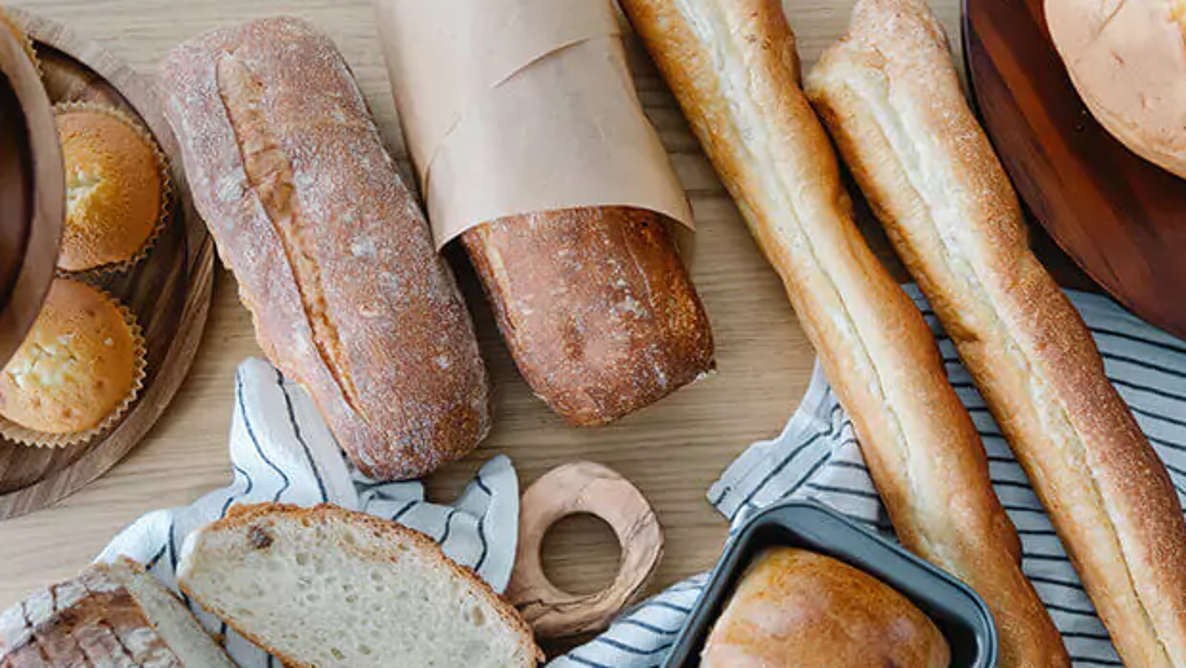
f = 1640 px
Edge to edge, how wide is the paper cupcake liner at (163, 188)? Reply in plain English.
A grasp on the paper cupcake liner at (163, 188) requires a jaw opening of about 6.6 centimetres.
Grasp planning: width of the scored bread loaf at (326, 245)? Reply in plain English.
The scored bread loaf at (326, 245) has a width of 7.7 centimetres.
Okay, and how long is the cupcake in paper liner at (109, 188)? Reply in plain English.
Based on the photo, the length of the cupcake in paper liner at (109, 188) is estimated at 6.4 centimetres.
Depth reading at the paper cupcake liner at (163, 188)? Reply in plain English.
In this image, the depth of the paper cupcake liner at (163, 188) is roughly 66.7 centimetres.
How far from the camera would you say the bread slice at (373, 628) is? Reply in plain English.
The distance from the camera to the bread slice at (373, 628) comes out to 66.1 centimetres.
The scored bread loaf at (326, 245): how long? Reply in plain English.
The real-world length of the scored bread loaf at (326, 245) comes to approximately 19.1 centimetres.
